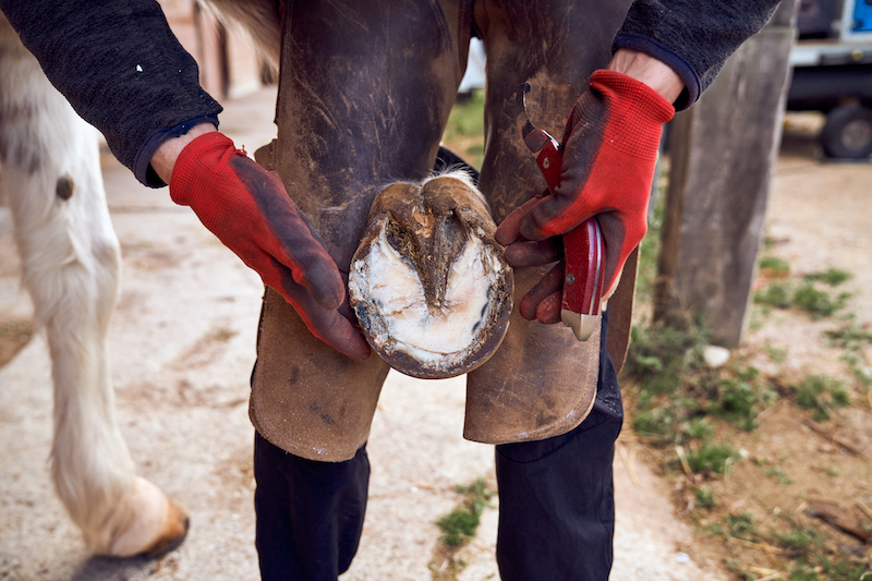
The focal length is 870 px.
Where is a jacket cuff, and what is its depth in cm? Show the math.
Location: (666, 60)
Edges: (618, 33), (699, 94)
Apparent size = sqrt((699 - 618)**2 + (94 - 33)**2) = 101 px
Real size ~ 7.2 cm
Distance = focal length * real size / apparent size = 870 * 7.2 / 101 = 62.0 cm
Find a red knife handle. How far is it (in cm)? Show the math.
Location: (578, 245)
Edges: (547, 134), (593, 313)
Apparent size = sqrt((593 - 547)**2 + (313 - 134)**2) = 185 px
Real size ~ 13.5 cm
Distance = focal length * real size / apparent size = 870 * 13.5 / 185 = 63.5 cm
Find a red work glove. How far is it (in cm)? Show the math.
Location: (592, 185)
Edges: (527, 318), (642, 83)
Apparent size = sqrt((642 - 527)**2 + (318 - 83)**2) = 262 px
Real size ~ 18.6 cm
Distance = focal length * real size / apparent size = 870 * 18.6 / 262 = 61.8 cm
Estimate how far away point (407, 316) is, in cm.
70.2
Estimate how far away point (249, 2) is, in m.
0.837
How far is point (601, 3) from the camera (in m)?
0.692
